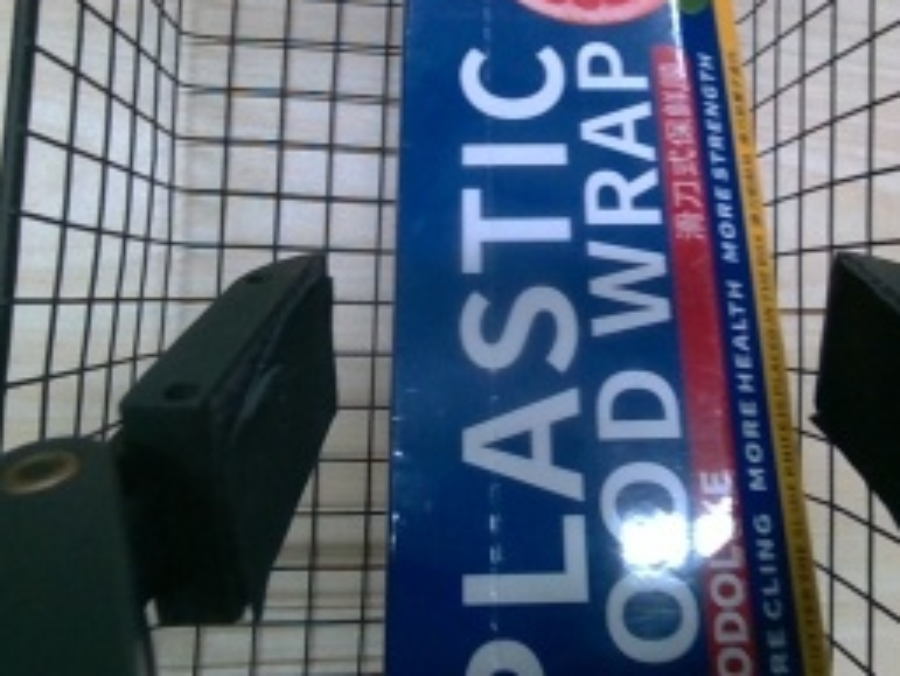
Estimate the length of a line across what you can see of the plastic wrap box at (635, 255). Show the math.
Real size ≈ 4.8 cm
Edges: (397, 255), (768, 255)
Size in the image = 768 − 397 = 371 px
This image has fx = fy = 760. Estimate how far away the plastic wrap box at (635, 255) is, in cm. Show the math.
Distance from the camera = focal length × real size / size in the image = 760 × 4.8 / 371 = 9.8 cm
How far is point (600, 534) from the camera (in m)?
0.084
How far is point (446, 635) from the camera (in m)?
0.079
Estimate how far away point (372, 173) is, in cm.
19.4
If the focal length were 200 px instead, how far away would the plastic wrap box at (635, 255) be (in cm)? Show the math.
Distance from the camera = focal length × real size / size in the image = 200 × 4.8 / 371 = 2.6 cm
